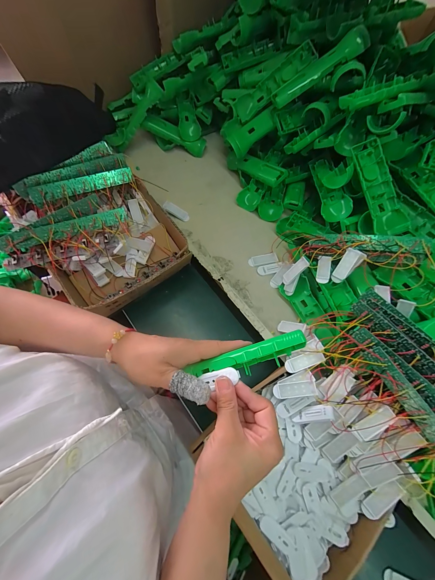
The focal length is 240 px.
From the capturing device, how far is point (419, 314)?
0.345m

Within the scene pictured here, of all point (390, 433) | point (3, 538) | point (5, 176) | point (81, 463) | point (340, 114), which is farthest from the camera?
point (340, 114)

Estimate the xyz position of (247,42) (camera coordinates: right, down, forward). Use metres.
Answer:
(0.058, -0.468, 0.445)

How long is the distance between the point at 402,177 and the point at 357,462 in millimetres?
439

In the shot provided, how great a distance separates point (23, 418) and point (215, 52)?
2.223 feet

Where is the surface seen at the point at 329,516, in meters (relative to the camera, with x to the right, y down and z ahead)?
(0.147, 0.296, 0.308)

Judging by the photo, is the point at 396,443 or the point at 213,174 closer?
the point at 396,443

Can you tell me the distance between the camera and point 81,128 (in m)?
0.369

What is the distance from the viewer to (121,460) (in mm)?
221

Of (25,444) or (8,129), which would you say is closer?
(25,444)

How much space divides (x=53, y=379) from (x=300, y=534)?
1.138 feet

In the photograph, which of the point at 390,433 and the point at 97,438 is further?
the point at 390,433

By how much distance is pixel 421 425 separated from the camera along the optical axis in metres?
0.286

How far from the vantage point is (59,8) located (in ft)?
1.656

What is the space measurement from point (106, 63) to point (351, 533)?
1.107 metres

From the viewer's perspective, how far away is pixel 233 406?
235 millimetres

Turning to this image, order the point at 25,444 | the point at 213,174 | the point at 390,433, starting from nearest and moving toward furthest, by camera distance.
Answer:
the point at 25,444 < the point at 390,433 < the point at 213,174

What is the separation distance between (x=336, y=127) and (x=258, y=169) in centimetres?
14.8

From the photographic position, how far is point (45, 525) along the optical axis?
0.154 metres

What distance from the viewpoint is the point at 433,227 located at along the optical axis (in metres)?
0.374

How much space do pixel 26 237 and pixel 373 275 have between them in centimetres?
53.4

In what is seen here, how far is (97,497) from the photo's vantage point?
18.4cm

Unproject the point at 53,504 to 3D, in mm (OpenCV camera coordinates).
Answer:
(-115, 150, 164)
